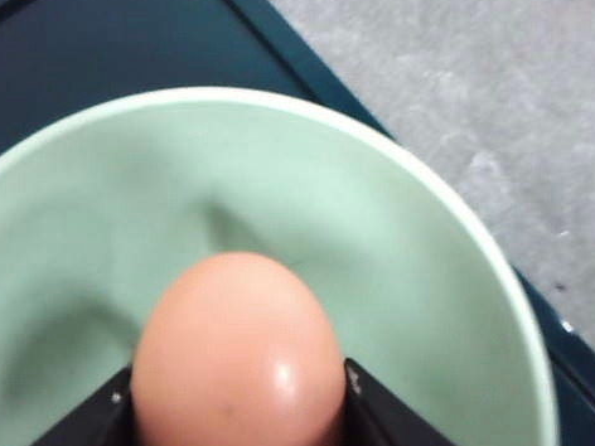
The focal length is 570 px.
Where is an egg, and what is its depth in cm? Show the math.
Pixel: (237, 387)
Opposite edges: (134, 398), (343, 398)
Span in the image = 343 - 134 = 209 px
Physical span ≈ 3.9 cm
Distance from the camera = focal length × physical span / span in the image = 570 × 3.9 / 209 = 10.6 cm
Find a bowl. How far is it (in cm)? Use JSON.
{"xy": [22, 296], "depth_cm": 14.2}
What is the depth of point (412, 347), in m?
0.144
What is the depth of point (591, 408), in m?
0.172
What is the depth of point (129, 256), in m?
0.160
